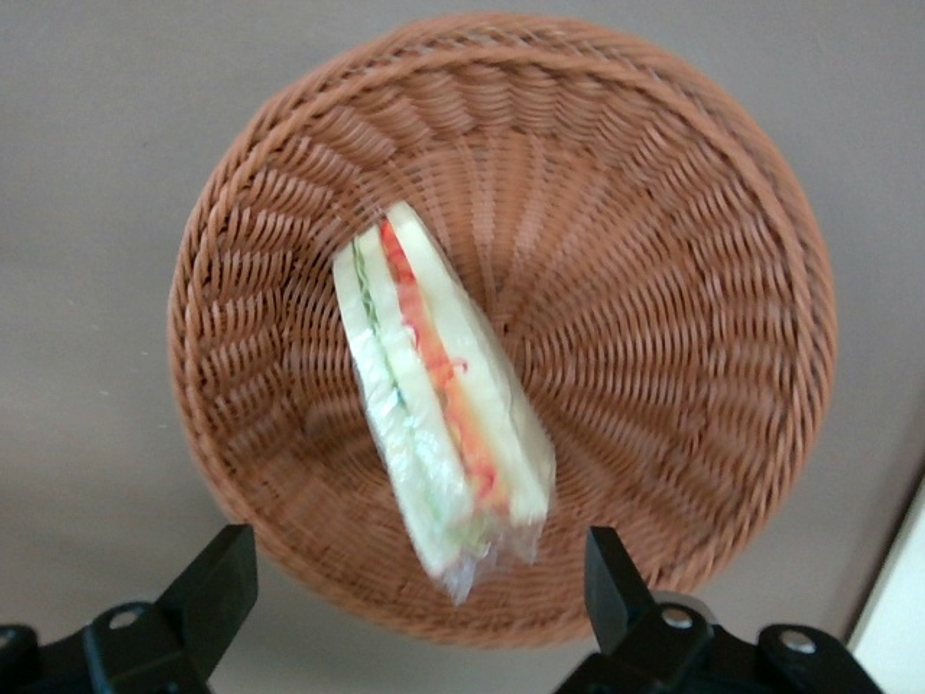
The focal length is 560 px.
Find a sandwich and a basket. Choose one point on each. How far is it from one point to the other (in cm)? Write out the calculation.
Sandwich: pixel (435, 420), depth: about 20.4 cm
Basket: pixel (651, 289), depth: about 27.4 cm
Gap in the image plane: about 11.6 cm
Depth gap = 27.4 - 20.4 = 7.0 cm
Distance = sqrt(gap in the image plane^2 + depth gap^2) = sqrt(11.6^2 + 7.0^2) = 13.5 cm
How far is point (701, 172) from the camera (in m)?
0.230
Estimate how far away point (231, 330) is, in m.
0.262
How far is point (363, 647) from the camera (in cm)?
36.1
